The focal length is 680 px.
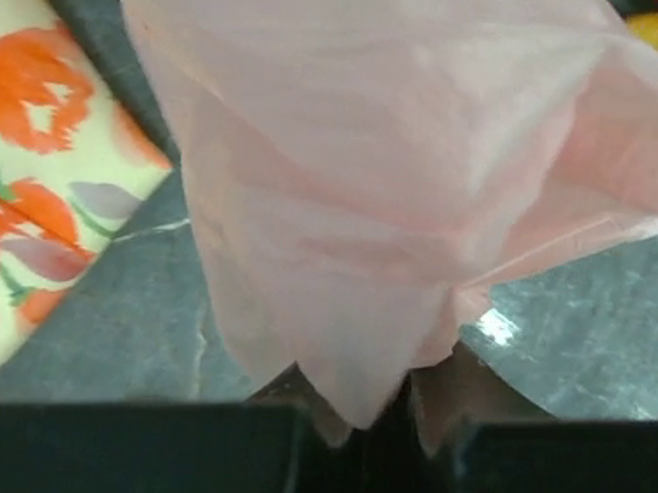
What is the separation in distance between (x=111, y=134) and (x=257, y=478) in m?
0.248

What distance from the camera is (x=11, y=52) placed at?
246 mm

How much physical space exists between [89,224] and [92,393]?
8.8 centimetres

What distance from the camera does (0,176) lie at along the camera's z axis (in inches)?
10.27

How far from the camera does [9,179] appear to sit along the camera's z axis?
26.2 centimetres

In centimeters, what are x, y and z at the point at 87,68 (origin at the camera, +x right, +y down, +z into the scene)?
(-8.9, -6.6, 25.8)

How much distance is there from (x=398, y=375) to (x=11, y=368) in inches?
10.70

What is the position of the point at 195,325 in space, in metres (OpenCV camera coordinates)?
(-0.058, 0.034, 0.309)

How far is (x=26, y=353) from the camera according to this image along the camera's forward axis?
314 mm

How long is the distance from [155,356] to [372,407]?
0.816 feet

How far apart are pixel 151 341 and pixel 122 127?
0.323ft

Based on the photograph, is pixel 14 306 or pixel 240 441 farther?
pixel 14 306

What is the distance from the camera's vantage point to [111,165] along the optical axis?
0.874 feet

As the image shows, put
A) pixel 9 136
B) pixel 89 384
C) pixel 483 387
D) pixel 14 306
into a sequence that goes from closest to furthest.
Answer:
pixel 483 387 → pixel 9 136 → pixel 14 306 → pixel 89 384

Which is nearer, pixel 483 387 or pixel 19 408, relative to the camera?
pixel 19 408

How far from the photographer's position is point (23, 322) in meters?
0.289

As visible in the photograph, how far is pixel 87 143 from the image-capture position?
0.261 metres

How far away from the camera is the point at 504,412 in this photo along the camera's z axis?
0.077 m

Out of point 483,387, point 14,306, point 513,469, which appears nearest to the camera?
point 513,469

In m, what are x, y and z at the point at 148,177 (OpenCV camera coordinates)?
(-0.070, -0.027, 0.274)

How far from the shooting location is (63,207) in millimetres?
268

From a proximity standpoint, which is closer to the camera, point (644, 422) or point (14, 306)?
point (644, 422)
